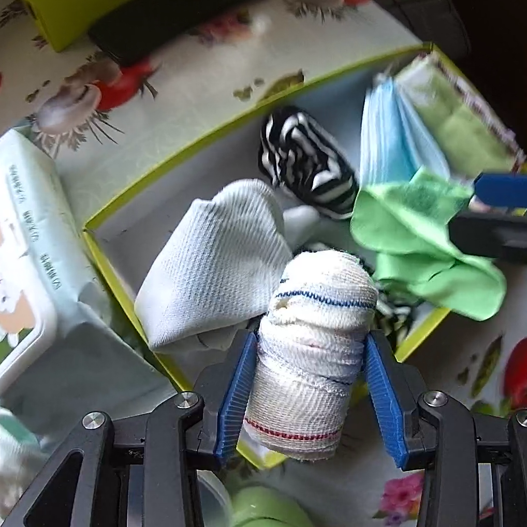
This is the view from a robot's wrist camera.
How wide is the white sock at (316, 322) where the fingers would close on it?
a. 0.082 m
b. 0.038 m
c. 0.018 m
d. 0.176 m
b
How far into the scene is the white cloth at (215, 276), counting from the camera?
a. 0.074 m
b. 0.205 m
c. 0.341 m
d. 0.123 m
d
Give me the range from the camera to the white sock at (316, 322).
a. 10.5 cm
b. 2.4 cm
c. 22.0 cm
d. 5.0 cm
a
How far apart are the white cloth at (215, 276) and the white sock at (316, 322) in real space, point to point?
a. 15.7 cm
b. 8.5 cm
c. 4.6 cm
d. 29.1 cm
c
